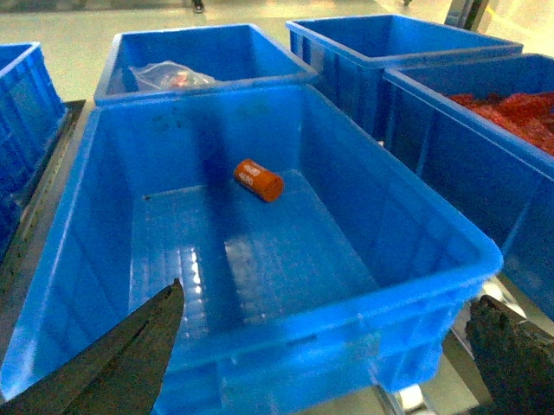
The width of the orange cap is 41 millimeters.
The overall length of the orange cap works out to 87 millimeters.
Of the blue ribbed plastic crate @ (325, 291) and the orange cap, the shallower in depth is the blue ribbed plastic crate.
